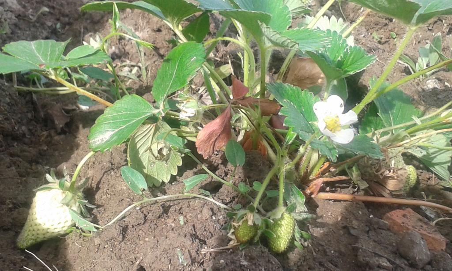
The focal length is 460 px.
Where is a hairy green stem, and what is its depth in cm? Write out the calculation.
Pixel: (163, 198)
Edge pixels: (101, 227), (230, 208)
Size in the image = √((230 - 101)² + (227 - 208)²) = 130 px
Actual size ≈ 6.3 cm
Depth = focal length · actual size / size in the image = 460 · 6.3 / 130 = 22.3 cm
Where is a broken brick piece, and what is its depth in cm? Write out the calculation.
Pixel: (415, 225)
Edge pixels: (388, 212), (446, 243)
Size in the image = √((446 - 388)² + (243 - 212)²) = 66 px
Actual size ≈ 3.4 cm
Depth = focal length · actual size / size in the image = 460 · 3.4 / 66 = 23.7 cm
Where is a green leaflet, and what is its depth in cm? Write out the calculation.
Pixel: (341, 58)
Edge pixels: (306, 53), (374, 61)
Size in the image = √((374 - 306)² + (61 - 53)²) = 68 px
Actual size ≈ 3.3 cm
Depth = focal length · actual size / size in the image = 460 · 3.3 / 68 = 22.3 cm
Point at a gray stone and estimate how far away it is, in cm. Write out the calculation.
Pixel: (414, 249)
Edge pixels: (404, 234), (424, 265)
Size in the image = √((424 - 404)² + (265 - 234)²) = 37 px
Actual size ≈ 1.8 cm
Depth = focal length · actual size / size in the image = 460 · 1.8 / 37 = 22.4 cm
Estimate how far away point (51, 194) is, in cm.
22.1
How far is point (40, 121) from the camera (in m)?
0.28
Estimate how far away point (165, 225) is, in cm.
22.5
